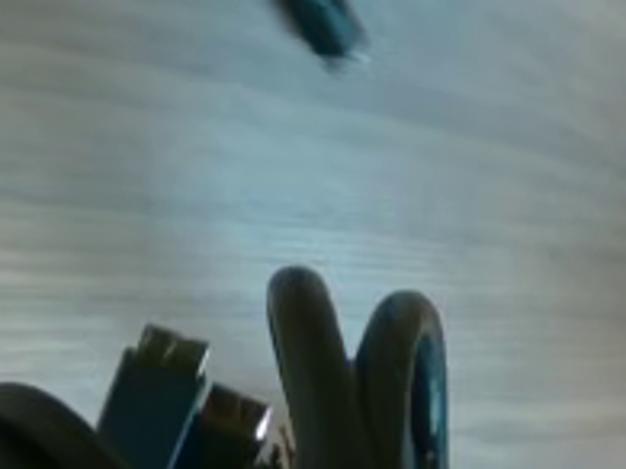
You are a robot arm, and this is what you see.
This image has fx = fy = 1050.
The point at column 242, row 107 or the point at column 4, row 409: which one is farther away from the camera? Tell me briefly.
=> The point at column 242, row 107 is farther.
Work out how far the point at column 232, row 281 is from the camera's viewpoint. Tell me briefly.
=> That's 0.343 m.
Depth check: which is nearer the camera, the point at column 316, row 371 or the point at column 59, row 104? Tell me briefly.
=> Going with the point at column 316, row 371.
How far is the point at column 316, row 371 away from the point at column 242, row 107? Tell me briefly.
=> My estimate is 0.205 m.
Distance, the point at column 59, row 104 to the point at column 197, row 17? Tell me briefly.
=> Roughly 0.041 m.
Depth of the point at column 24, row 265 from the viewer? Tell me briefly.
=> I'd say 0.294 m.
